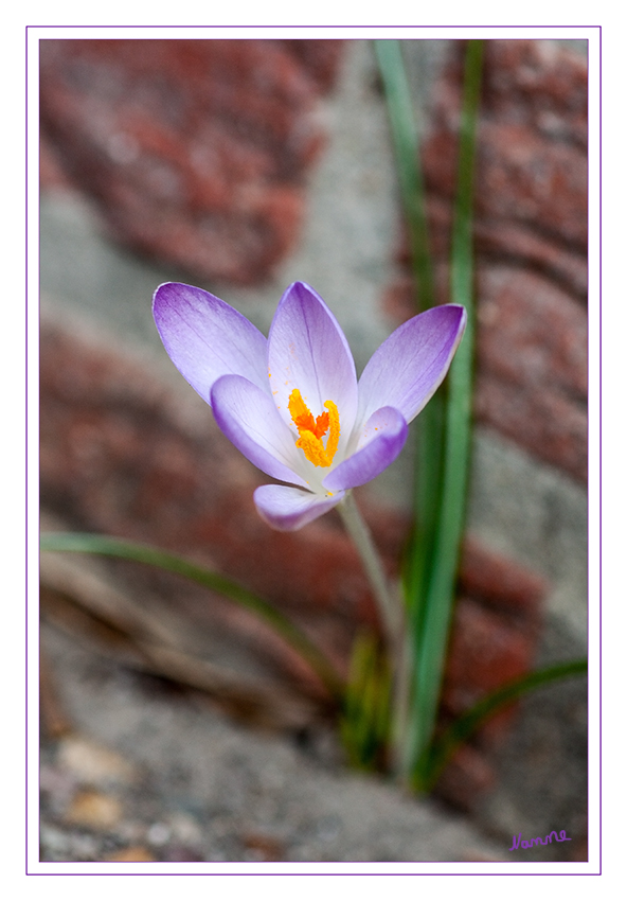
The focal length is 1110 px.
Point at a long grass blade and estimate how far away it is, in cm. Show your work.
Pixel: (452, 448)
Opposite edges: (421, 777), (479, 40)
Span in the image = √((479 − 421)² + (777 − 40)²) = 739 px
Real span ≈ 15.9 cm
Distance from the camera = focal length × real span / span in the image = 1110 × 15.9 / 739 = 23.9 cm
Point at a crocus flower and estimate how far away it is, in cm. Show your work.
Pixel: (305, 390)
Opposite edges: (167, 352), (411, 420)
Span in the image = √((411 − 167)² + (420 − 352)²) = 253 px
Real span ≈ 4.2 cm
Distance from the camera = focal length × real span / span in the image = 1110 × 4.2 / 253 = 18.4 cm
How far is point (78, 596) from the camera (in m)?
0.275
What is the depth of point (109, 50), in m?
0.252
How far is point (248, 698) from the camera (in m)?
0.265
